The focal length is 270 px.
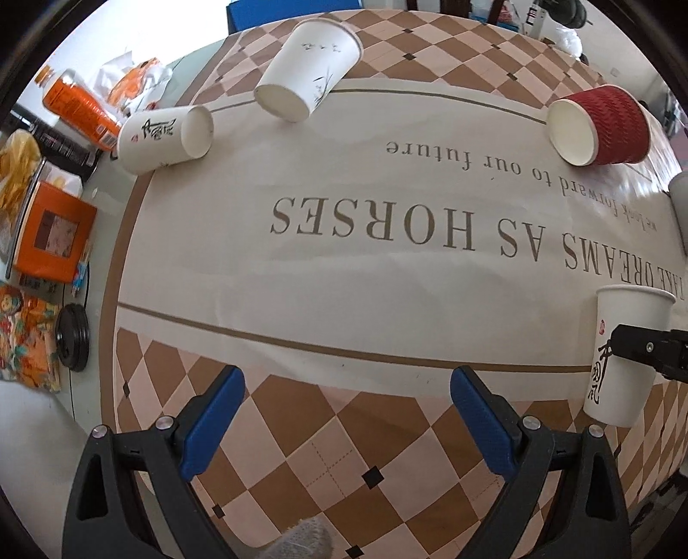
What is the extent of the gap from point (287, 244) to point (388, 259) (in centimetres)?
6.8

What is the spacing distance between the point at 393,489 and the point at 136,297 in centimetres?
26.5

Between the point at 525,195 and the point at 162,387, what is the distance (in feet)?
1.075

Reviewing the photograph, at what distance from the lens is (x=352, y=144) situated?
181 mm

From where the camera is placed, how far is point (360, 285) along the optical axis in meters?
0.163

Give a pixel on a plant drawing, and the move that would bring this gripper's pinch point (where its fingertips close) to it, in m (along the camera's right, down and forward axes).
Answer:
(322, 87), offset (-0.018, -0.197, 0.033)

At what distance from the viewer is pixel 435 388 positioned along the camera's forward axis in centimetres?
14.6

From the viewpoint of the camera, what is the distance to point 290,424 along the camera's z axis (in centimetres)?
15.5

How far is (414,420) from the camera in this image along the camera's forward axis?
145 mm

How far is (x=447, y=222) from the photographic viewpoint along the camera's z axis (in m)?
0.161

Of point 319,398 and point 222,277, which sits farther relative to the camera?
point 222,277

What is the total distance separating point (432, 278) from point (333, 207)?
80 mm

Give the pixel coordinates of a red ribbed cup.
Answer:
(602, 129)

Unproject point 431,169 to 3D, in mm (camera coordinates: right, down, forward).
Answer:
(61, -88, 169)

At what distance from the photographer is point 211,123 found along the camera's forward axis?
0.639ft

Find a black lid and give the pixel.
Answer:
[72,338]

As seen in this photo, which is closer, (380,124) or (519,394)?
(519,394)

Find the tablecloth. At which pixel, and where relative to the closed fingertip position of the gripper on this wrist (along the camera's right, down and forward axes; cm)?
(344, 267), offset (0.0, -5.0, 3.6)

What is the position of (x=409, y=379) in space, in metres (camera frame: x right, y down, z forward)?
(0.038, 0.052, 0.150)

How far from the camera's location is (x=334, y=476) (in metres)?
0.145

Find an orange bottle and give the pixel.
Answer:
(80, 108)

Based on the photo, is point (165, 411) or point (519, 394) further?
point (165, 411)

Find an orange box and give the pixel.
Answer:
[52, 232]
